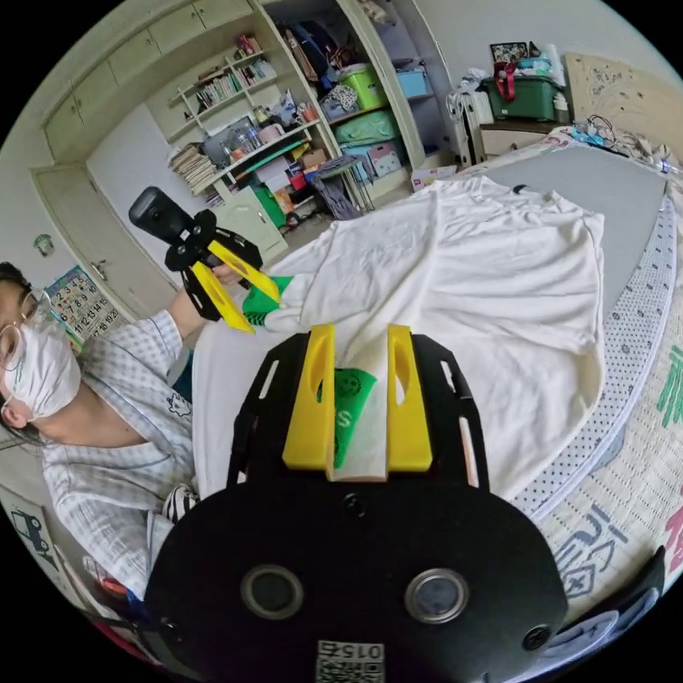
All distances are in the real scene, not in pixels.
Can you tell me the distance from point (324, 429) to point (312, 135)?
232.4cm

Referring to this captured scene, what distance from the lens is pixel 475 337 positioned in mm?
195

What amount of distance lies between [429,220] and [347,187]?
176.0cm

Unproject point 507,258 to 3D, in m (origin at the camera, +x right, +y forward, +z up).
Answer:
(0.214, 0.233, 0.106)

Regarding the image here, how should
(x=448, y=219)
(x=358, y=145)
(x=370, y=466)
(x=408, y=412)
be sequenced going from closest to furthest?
(x=408, y=412), (x=370, y=466), (x=448, y=219), (x=358, y=145)

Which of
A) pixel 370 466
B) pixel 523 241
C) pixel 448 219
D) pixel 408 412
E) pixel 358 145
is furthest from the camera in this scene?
pixel 358 145

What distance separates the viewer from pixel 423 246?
0.32 m

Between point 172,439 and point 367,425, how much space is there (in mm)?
438

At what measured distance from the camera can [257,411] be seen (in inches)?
3.03

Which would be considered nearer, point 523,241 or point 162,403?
point 523,241

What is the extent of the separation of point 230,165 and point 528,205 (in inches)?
84.13

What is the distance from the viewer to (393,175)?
181.7cm

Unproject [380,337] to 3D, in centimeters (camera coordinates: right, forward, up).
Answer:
(4.0, 23.2, 0.5)

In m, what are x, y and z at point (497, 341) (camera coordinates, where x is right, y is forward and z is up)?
(0.147, 0.184, -0.001)

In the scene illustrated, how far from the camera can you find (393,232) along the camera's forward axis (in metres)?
0.39

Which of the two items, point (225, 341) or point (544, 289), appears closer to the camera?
point (544, 289)

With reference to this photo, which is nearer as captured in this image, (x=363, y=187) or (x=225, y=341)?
(x=225, y=341)

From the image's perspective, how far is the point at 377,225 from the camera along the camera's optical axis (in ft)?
1.41

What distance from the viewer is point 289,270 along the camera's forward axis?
469mm

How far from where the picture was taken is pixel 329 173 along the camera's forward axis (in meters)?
1.29

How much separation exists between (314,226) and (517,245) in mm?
2133

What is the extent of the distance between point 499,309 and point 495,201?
301mm

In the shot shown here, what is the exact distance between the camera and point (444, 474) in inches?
2.14
